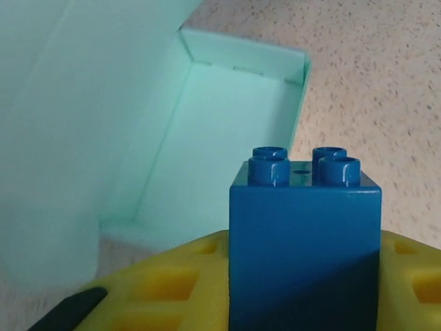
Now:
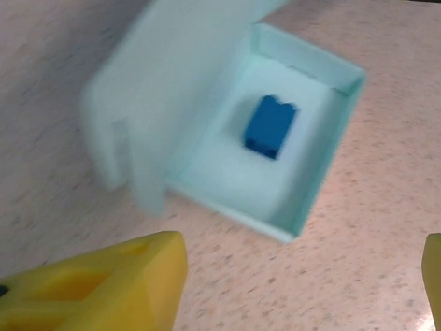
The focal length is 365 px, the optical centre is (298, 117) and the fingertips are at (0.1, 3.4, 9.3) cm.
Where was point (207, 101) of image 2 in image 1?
[139, 127]
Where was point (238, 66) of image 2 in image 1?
[173, 82]
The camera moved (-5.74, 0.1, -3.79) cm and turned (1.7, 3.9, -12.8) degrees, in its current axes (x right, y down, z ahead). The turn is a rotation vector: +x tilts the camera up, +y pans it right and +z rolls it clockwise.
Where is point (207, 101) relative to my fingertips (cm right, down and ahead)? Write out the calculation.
In image 1: (139, 127)
Lens distortion: small
With the camera's turn undone = (139, 127) rotated by (-1.7, -3.9, 12.8) degrees = (109, 99)
Disparity in x = 109 - 207 = -98 px
Pixels from centre = 109 - 298 = -189 px
Depth = (focal length * move right - pixels from centre * move ahead) / disparity = (365 * (-5.74) - (-189) * (-3.79)) / (-98) = (-2095.1 - 716.31) / (-98) = -2811.41 / (-98) = 28.7 cm
Right of the camera = (x - centre x) * depth / focal length = (207 - 298) * 28.7 / 365 = -7.2 cm
Down from the camera = (y - centre y) * depth / focal length = (101 - 117) * 28.7 / 365 = -1.3 cm
From the fingertips = (right, down, depth) - fingertips = (-7.2, -1.3, 28.7) - (0.1, 3.4, 9.3) = (-7.3, -4.7, 19.4) cm
If I closed now, would that point be between the fingertips? no
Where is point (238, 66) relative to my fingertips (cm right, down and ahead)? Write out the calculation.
In image 1: (173, 82)
Lens distortion: small
With the camera's turn undone = (173, 82) rotated by (-1.7, -3.9, 12.8) degrees = (155, 62)
Disparity in x = 155 - 238 = -83 px
Pixels from centre = 155 - 298 = -143 px
Depth = (focal length * move right - pixels from centre * move ahead) / disparity = (365 * (-5.74) - (-143) * (-3.79)) / (-83) = (-2095.1 - 541.97) / (-83) = -2637.07 / (-83) = 31.8 cm
Right of the camera = (x - centre x) * depth / focal length = (238 - 298) * 31.8 / 365 = -5.2 cm
Down from the camera = (y - centre y) * depth / focal length = (66 - 117) * 31.8 / 365 = -4.4 cm
From the fingertips = (right, down, depth) - fingertips = (-5.2, -4.4, 31.8) - (0.1, 3.4, 9.3) = (-5.3, -7.8, 22.5) cm
If I closed now, would that point be between the fingertips? no
